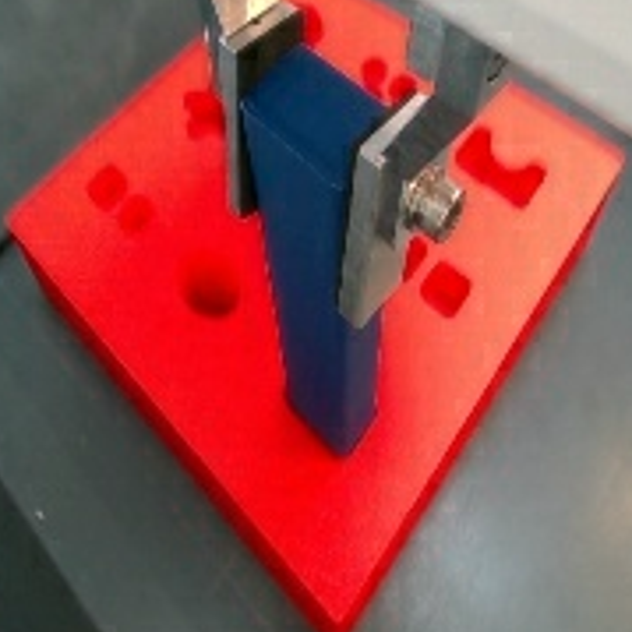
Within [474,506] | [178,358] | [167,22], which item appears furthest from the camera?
[167,22]

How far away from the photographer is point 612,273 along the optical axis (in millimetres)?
324

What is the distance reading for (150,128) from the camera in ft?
1.013

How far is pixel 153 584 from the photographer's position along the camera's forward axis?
250mm

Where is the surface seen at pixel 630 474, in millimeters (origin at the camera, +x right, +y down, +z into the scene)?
(150, 57, 272)

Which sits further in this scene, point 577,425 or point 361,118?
point 577,425

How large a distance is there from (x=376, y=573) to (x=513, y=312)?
10.7cm

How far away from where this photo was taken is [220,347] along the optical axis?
248 millimetres

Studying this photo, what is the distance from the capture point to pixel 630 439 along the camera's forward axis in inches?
11.03

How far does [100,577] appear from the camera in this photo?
0.824 ft

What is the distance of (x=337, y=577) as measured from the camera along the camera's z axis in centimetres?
20.5

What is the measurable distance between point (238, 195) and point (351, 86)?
0.040 meters

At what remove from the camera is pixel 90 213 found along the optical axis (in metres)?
0.283

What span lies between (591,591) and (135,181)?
0.266 m

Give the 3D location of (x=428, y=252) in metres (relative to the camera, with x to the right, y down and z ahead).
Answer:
(0.053, -0.022, 0.268)

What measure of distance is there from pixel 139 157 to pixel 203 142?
3.5cm

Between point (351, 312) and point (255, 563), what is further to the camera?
point (255, 563)

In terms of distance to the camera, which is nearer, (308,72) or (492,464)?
(308,72)

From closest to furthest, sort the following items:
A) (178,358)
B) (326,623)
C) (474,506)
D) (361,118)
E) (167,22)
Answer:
(361,118) < (326,623) < (178,358) < (474,506) < (167,22)

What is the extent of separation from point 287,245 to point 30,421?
0.672ft

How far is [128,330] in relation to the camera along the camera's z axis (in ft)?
0.827

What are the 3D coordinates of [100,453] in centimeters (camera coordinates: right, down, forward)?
(-11.2, 5.4, 27.8)

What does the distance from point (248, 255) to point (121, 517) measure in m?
0.115
